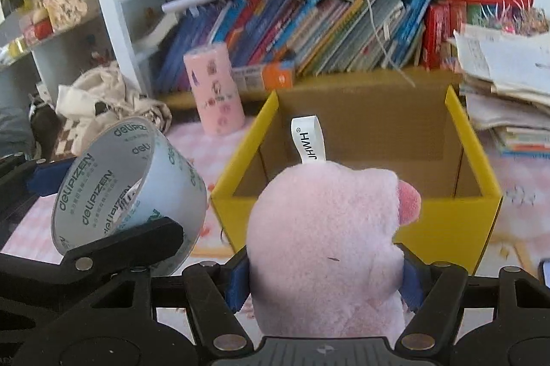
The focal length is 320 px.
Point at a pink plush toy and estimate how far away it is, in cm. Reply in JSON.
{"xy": [330, 244], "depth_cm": 10.5}
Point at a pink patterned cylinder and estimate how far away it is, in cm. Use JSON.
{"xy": [214, 90], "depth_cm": 53.0}
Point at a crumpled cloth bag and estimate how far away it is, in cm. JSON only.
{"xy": [107, 102], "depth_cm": 55.1}
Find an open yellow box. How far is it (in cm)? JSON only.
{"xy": [446, 227], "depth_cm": 24.5}
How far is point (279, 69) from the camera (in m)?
0.61
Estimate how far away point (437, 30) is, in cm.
57.6
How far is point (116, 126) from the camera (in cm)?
15.0
